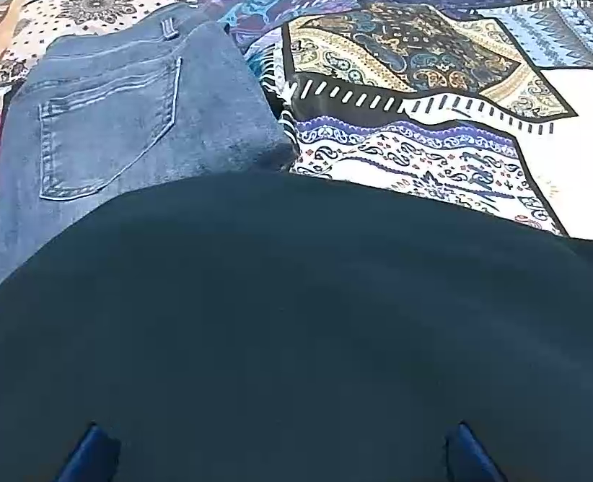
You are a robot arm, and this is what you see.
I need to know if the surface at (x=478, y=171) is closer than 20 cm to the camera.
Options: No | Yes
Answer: No
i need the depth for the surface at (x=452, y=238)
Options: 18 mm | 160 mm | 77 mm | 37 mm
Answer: 160 mm
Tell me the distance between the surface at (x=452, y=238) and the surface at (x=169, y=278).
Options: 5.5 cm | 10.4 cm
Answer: 10.4 cm
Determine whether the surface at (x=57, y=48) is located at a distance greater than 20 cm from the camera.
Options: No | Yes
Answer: Yes
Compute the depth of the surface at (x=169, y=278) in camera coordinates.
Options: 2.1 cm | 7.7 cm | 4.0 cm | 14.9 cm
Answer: 14.9 cm
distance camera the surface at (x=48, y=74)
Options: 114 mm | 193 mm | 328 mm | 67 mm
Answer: 328 mm
